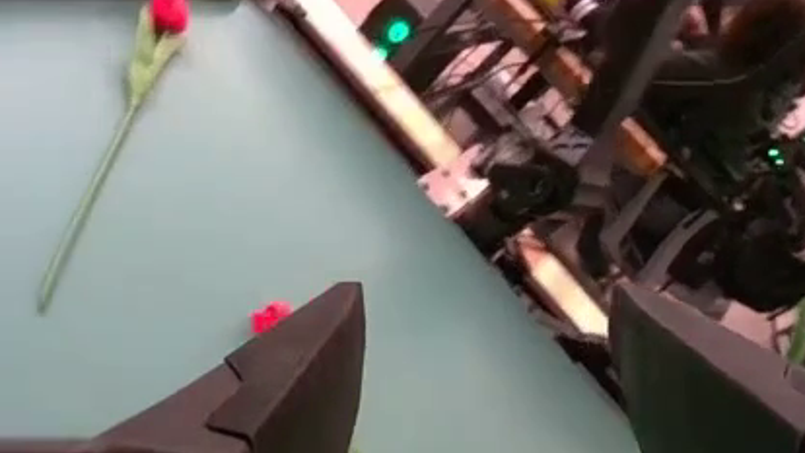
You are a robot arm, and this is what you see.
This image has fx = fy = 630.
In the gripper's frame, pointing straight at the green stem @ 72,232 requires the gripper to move down.
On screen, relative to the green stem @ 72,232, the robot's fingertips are lower.
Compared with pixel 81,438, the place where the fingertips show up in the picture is higher.
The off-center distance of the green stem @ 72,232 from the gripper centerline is 23.6 centimeters left.
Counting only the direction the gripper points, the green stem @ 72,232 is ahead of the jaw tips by 26.0 centimeters.
